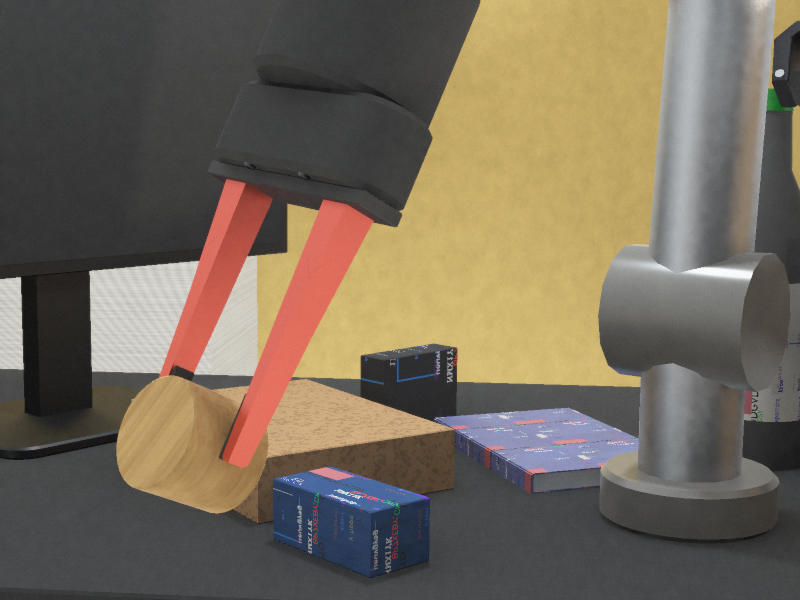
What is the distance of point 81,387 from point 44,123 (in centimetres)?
24.0

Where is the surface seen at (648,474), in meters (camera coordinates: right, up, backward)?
(0.170, -0.119, -0.894)

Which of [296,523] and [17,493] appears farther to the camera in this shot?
[17,493]

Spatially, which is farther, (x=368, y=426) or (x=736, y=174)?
(x=368, y=426)

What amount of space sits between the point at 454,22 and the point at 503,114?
4155 millimetres

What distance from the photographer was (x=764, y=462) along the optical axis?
1.040m

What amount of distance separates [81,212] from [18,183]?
0.223 feet

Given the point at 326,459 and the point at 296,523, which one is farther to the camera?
the point at 326,459

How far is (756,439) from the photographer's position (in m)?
1.039

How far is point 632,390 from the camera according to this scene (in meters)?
1.351

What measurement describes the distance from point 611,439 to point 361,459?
247 millimetres

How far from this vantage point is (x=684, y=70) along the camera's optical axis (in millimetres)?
865

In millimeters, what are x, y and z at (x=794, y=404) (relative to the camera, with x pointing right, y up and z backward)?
(313, -83, -1038)

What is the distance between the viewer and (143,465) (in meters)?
0.489

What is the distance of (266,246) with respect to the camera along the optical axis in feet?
4.354

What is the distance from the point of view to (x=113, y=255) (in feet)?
3.897

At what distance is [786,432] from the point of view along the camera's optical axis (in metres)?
1.038
